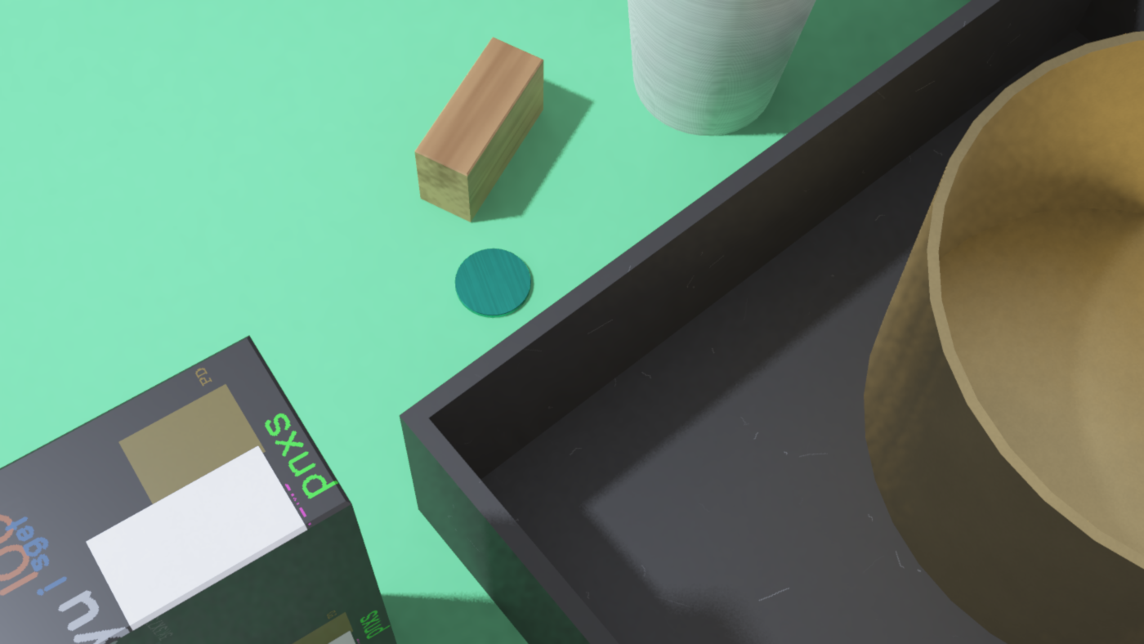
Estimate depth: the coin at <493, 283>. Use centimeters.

About 49.1 centimeters.

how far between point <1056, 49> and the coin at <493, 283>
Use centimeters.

About 22.3 centimeters, straight-line.

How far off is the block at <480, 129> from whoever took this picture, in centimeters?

The depth is 48.4 centimeters.

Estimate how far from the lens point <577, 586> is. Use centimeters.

The depth is 44.6 centimeters.

